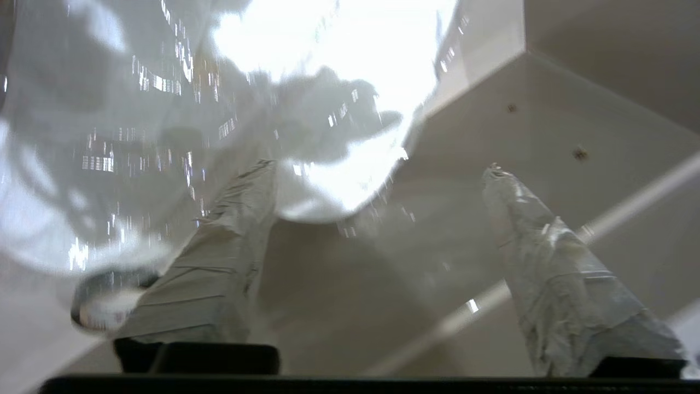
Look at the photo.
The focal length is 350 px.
As far as I can tell, the spot at (42, 349) is 29.0 centimetres from the camera.
